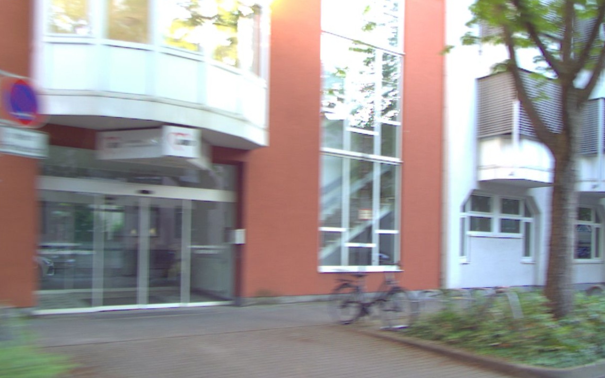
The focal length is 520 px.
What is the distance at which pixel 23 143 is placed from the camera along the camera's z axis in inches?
255

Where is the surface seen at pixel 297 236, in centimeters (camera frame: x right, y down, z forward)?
(-12, 108, 1227)

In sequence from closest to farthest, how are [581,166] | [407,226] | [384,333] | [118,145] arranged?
[384,333] < [118,145] < [407,226] < [581,166]

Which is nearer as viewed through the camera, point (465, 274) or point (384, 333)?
point (384, 333)

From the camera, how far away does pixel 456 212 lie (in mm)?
15296

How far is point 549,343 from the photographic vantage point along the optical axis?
6.63 metres

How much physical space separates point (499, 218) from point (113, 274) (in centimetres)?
1405

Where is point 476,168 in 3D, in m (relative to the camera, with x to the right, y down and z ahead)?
(5.16, -0.55, 15.77)

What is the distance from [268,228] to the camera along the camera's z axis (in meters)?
11.8

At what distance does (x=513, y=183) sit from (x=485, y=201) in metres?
1.10

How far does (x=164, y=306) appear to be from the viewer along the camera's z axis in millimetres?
10541

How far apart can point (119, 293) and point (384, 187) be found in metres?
8.86

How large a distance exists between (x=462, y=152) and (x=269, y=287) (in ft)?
24.2

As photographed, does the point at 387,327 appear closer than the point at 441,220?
Yes

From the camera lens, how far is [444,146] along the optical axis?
50.0 feet

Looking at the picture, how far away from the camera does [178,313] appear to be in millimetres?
9382

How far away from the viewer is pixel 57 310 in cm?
950

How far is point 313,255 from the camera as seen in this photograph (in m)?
12.5

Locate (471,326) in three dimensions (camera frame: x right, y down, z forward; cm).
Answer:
(243, 191, 746)

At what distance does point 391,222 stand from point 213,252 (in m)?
4.96

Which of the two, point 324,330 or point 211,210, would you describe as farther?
point 211,210

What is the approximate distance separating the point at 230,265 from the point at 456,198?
23.8ft

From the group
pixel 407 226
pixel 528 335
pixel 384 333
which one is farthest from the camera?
pixel 407 226
